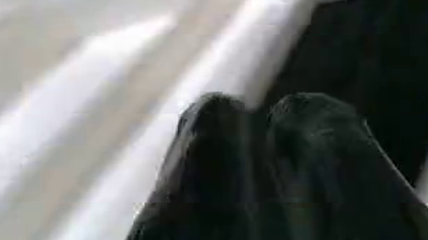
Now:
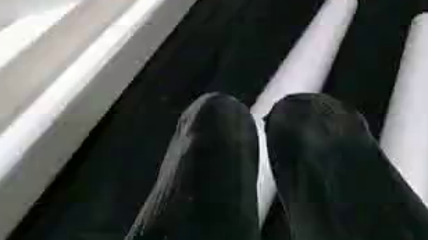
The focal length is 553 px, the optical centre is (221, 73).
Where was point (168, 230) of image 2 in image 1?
on the gripper
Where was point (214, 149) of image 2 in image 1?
on the gripper
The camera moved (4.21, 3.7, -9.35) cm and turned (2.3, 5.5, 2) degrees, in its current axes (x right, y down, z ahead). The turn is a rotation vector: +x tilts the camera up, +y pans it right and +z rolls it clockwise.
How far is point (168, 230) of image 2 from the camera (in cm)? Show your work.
In image 1: it moves with the camera, so can't triangulate
Estimated depth ≈ 7.3 cm
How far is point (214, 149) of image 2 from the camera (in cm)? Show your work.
In image 1: it moves with the camera, so can't triangulate
Estimated depth ≈ 8.8 cm
